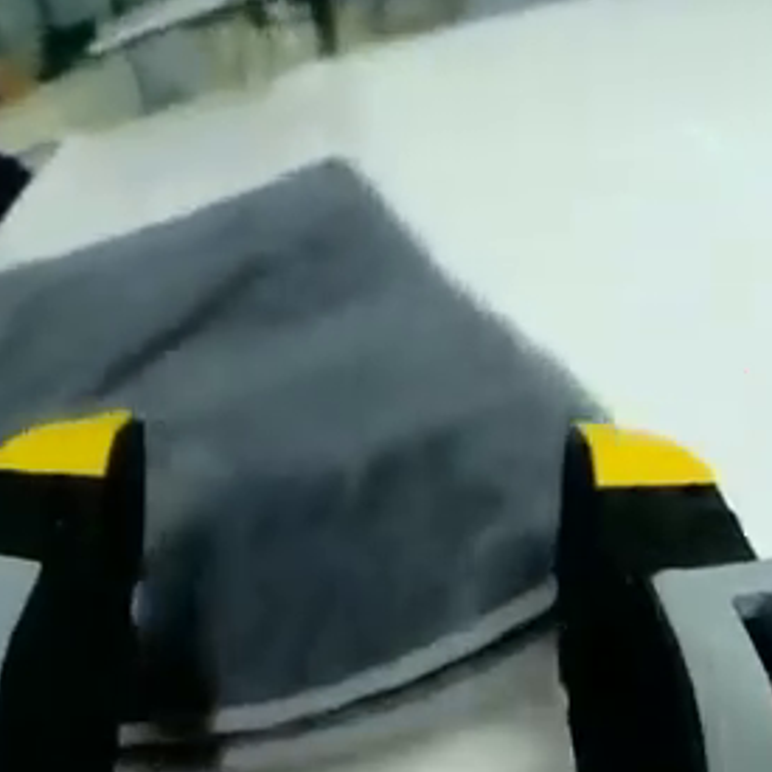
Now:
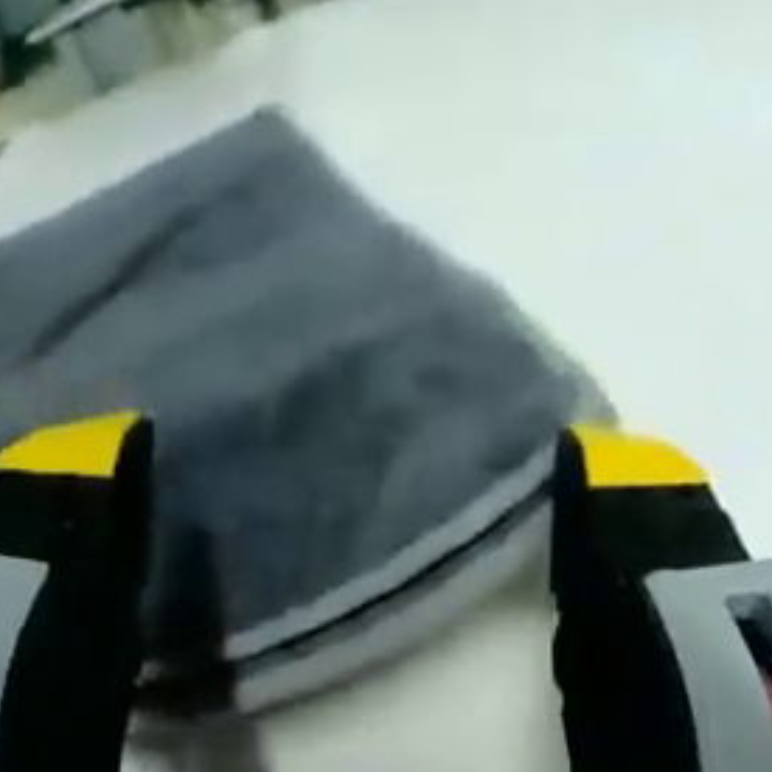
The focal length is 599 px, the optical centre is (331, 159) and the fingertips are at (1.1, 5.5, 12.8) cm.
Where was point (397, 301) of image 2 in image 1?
[477, 380]
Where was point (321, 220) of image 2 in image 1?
[397, 282]
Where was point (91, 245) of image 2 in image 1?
[153, 280]
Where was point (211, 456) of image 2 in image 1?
[287, 519]
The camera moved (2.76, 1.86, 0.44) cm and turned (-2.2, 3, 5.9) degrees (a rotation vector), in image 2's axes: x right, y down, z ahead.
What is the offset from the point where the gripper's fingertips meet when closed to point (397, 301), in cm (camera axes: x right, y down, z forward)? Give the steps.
In image 1: (477, 380)
Lens distortion: too large to triangulate
Depth ≈ 21.1 cm
Right of the camera = (x - centre x) × depth / focal length = (397 - 331) × 21.1 / 599 = 2.3 cm
Down from the camera = (y - centre y) × depth / focal length = (301 - 159) × 21.1 / 599 = 5.0 cm
From the fingertips = (right, down, depth) - fingertips = (2.3, 5.0, 21.1) - (1.1, 5.5, 12.8) = (1.2, -0.5, 8.3) cm
Would closing now pinch that exact spot? no
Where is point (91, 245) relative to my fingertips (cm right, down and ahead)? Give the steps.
In image 1: (153, 280)
Lens distortion: too large to triangulate
Depth ≈ 34.1 cm
Right of the camera ≈ -14.7 cm
Down from the camera ≈ 5.2 cm
From the fingertips = (right, down, depth) - fingertips = (-14.7, 5.2, 34.1) - (1.1, 5.5, 12.8) = (-15.8, -0.3, 21.3) cm
Would closing now pinch that exact spot? no
